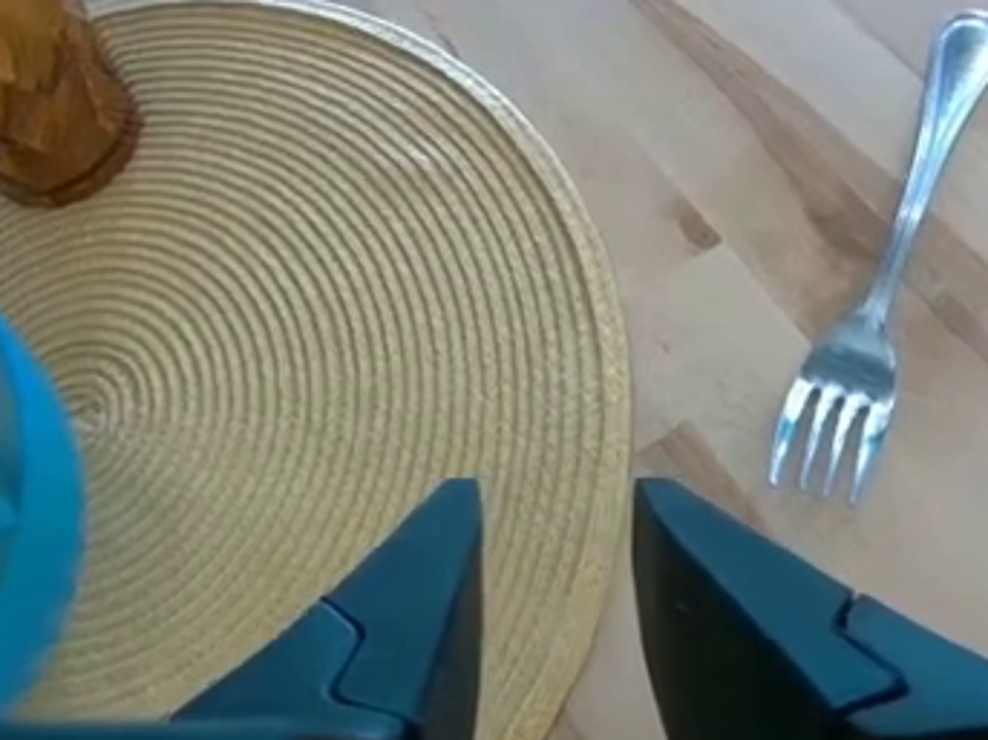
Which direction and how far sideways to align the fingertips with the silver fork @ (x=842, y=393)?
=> 9.1 cm right
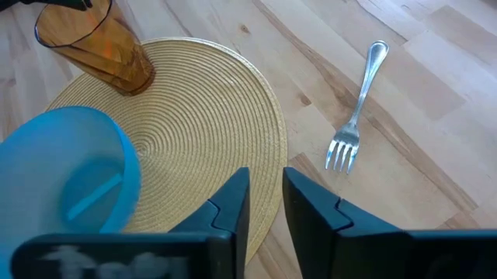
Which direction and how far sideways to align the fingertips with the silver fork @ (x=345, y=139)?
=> 9.5 cm right
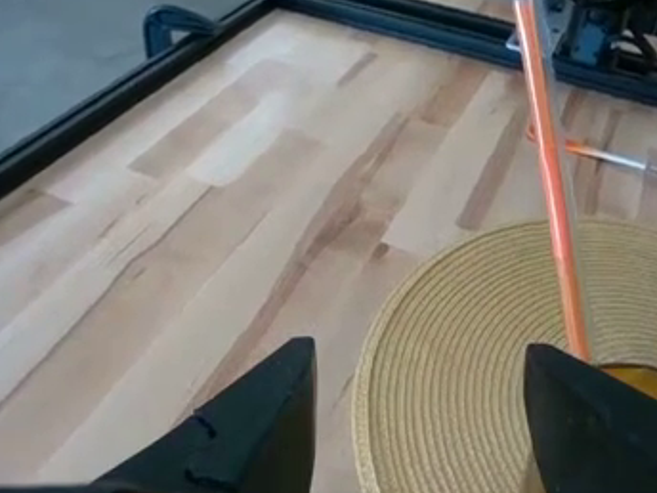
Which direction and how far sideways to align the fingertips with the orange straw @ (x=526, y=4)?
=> 4.3 cm right
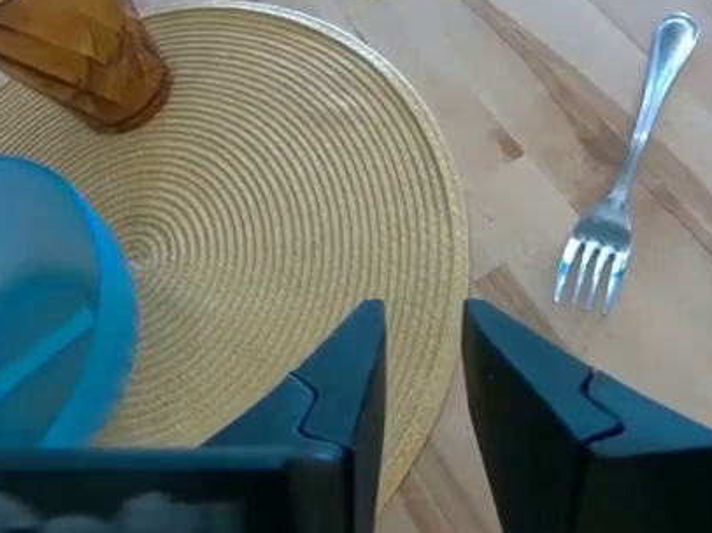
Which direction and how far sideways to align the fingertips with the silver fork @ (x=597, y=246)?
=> 9.1 cm right
